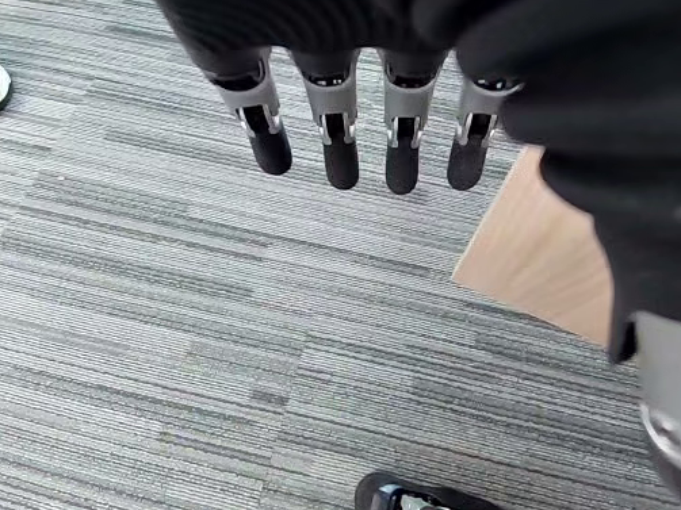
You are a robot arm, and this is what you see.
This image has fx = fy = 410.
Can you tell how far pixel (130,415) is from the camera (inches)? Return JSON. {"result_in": 21.5}
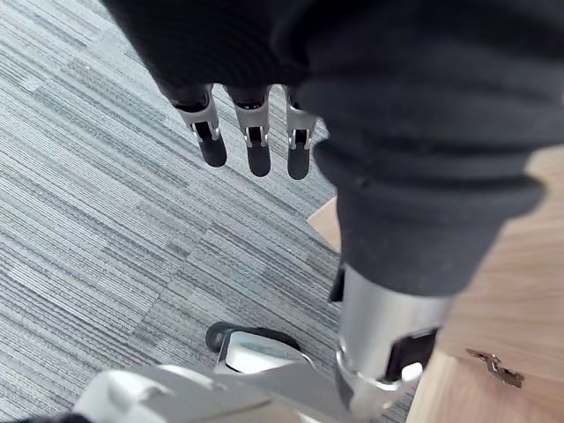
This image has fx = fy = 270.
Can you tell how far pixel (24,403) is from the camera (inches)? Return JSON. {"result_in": 16.9}
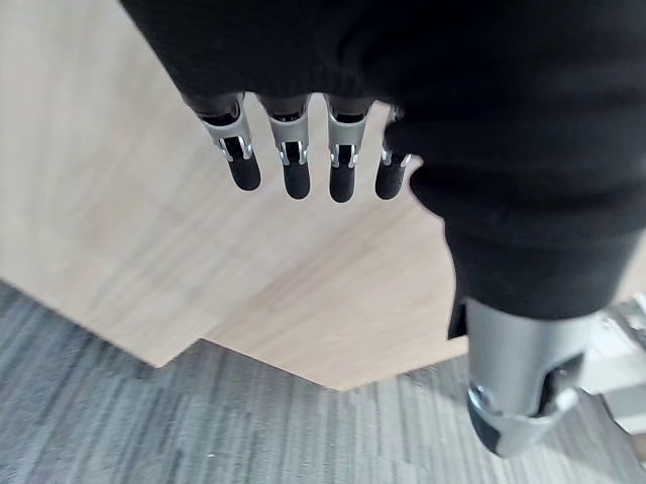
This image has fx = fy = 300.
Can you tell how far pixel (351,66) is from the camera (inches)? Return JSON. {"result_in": 2.2}
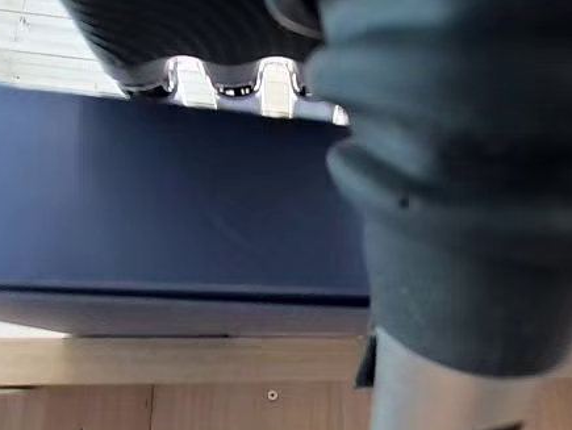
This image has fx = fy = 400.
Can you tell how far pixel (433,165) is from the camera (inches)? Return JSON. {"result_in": 2.0}
